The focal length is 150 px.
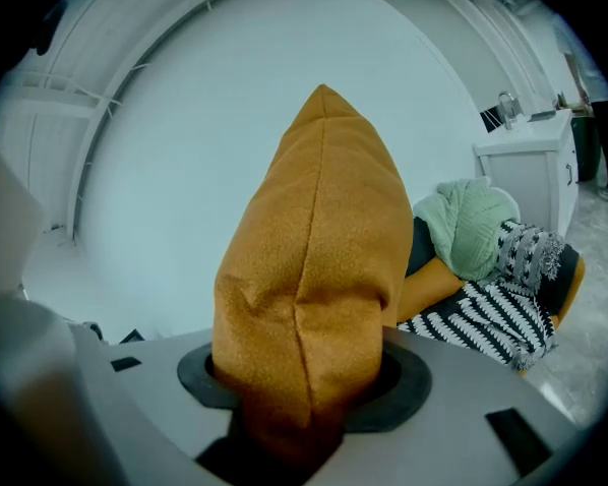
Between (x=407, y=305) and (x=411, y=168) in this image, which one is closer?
(x=407, y=305)

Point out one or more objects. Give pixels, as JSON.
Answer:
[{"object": "pillow", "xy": [319, 248]}]

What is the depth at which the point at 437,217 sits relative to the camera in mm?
557

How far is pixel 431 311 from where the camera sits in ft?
1.57

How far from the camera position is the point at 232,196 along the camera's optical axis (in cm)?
67.2

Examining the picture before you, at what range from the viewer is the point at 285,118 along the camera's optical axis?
0.58 m

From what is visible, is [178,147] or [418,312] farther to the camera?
[178,147]

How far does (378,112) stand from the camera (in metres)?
0.54

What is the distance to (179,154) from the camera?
61.0 cm

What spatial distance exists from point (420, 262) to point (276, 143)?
2.776 ft

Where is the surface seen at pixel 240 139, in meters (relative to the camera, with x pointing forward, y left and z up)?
(0.601, 0.291, 0.477)

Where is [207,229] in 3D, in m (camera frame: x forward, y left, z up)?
(0.717, 0.496, 0.071)

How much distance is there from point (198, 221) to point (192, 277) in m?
0.36

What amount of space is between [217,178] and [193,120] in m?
0.37

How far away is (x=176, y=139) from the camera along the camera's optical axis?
1.928 ft

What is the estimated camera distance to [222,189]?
66.3cm

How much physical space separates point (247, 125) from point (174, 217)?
0.62 meters

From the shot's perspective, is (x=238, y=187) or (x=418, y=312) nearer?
(x=418, y=312)
